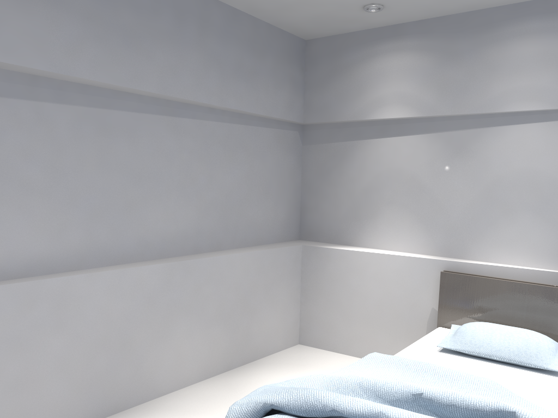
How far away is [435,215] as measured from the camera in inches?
151

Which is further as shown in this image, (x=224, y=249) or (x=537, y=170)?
(x=224, y=249)

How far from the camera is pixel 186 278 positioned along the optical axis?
3.33 metres

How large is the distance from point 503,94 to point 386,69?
0.95 m

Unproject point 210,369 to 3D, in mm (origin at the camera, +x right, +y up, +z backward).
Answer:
(-507, -1183, -3551)

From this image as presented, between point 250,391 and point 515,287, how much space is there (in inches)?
76.5

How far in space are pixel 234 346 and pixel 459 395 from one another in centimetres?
205

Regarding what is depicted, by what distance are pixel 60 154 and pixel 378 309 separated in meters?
2.63

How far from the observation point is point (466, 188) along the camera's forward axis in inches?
145

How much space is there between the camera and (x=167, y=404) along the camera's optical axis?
3122 millimetres

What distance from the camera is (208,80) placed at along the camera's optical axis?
344cm

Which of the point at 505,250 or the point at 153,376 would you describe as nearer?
the point at 153,376

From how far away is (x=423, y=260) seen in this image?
374 centimetres

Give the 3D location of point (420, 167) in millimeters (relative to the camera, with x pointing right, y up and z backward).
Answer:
(1142, 335, -3888)

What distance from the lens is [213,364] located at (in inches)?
141

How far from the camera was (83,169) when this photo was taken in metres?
2.86

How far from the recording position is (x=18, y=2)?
2.37 m

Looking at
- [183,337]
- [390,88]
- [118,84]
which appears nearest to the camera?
[118,84]

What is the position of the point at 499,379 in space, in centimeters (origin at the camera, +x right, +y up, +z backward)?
(120, -92, -262)

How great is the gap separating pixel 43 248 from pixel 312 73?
8.99ft

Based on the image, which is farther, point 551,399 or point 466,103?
point 466,103

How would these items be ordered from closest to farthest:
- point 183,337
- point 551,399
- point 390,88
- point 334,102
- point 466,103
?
point 551,399
point 183,337
point 466,103
point 390,88
point 334,102

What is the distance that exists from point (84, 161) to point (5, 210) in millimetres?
521
